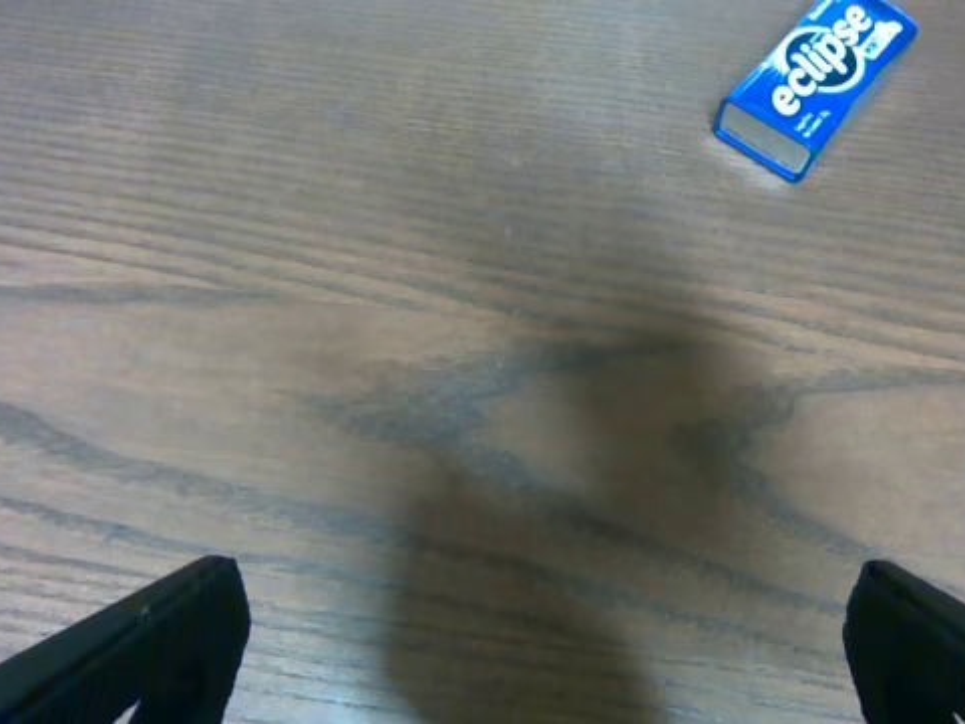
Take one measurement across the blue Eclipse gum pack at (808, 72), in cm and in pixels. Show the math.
Physical span ≈ 3.4 cm
Opposite edges: (779, 49), (851, 107)
Apparent span = √((851 − 779)² + (107 − 49)²) = 92 px
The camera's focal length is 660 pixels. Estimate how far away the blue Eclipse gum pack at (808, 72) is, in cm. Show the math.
Depth = focal length × physical span / apparent span = 660 × 3.4 / 92 = 24.4 cm
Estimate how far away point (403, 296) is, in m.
0.224
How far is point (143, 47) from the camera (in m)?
0.266
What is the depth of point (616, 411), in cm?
20.9
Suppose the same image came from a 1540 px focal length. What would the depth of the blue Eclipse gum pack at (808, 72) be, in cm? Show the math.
Depth = focal length × physical span / apparent span = 1540 × 3.4 / 92 = 56.9 cm
